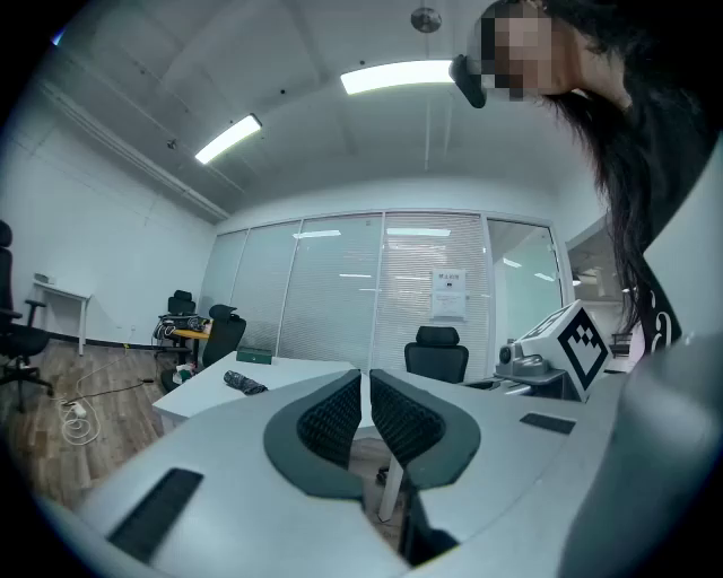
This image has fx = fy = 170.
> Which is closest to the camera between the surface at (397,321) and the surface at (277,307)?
surface at (397,321)
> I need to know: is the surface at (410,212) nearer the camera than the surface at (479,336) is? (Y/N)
N
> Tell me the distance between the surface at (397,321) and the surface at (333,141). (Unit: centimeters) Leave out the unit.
262
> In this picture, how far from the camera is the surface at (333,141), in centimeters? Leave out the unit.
203
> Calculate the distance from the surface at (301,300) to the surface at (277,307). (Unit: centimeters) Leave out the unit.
34
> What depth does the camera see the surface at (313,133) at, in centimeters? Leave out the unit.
191
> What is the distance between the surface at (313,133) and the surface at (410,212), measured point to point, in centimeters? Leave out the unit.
188
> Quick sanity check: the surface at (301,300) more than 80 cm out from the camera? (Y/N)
Y
